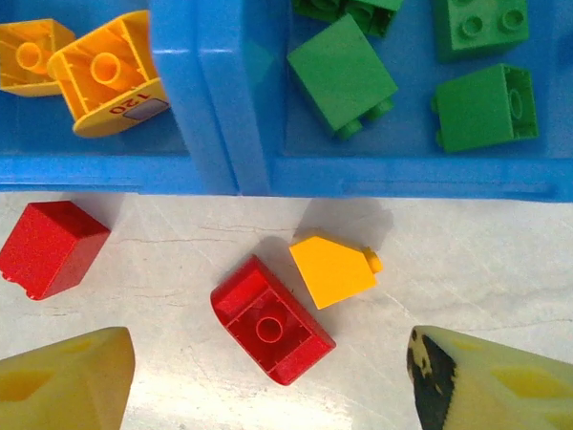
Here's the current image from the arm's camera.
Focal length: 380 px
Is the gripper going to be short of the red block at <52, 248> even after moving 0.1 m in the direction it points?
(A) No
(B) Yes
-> A
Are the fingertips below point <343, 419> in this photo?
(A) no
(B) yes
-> A
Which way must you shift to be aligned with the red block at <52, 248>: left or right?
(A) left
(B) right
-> A
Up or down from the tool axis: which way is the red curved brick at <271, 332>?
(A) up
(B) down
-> B
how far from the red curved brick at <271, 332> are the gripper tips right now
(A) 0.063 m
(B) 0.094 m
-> B
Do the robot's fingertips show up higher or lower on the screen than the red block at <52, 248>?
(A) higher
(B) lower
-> B
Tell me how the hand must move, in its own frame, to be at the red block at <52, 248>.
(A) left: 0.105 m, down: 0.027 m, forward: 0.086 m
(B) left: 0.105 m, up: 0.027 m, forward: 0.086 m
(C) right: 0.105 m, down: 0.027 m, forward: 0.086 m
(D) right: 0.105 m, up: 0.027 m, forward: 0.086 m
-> A
